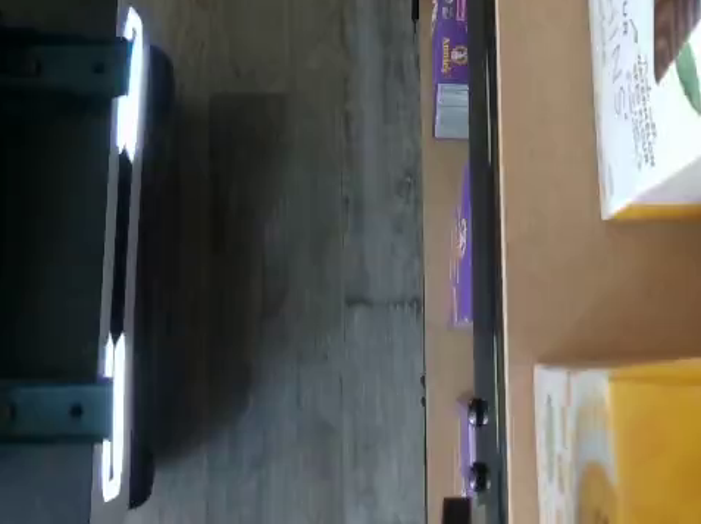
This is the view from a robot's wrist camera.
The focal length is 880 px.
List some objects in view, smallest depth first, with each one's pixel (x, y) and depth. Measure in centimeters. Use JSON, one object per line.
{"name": "purple box", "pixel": [468, 448], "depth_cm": 69.3}
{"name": "purple box", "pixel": [460, 267], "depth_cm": 74.9}

